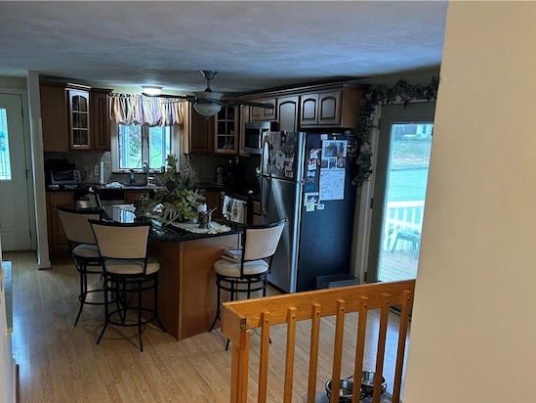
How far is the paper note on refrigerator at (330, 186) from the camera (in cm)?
508.6
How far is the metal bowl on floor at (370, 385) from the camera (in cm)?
308.4
